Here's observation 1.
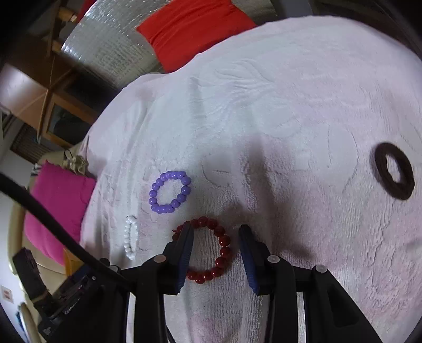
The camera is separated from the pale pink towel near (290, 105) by 5.2 inches.
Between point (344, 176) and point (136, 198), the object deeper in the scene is point (136, 198).
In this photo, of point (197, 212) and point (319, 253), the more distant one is point (197, 212).
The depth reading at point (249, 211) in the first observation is 4.9 inches.
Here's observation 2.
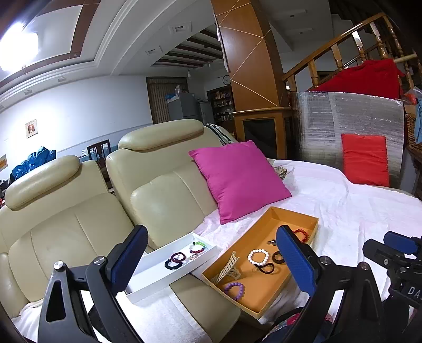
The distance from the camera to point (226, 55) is 41.4 inches.
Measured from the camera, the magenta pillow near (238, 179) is 26.9 inches away.
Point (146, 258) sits 18.8 inches from the camera.
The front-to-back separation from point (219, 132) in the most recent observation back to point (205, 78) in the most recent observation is 157.3 inches.
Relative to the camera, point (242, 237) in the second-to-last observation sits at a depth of 4.1 inches.
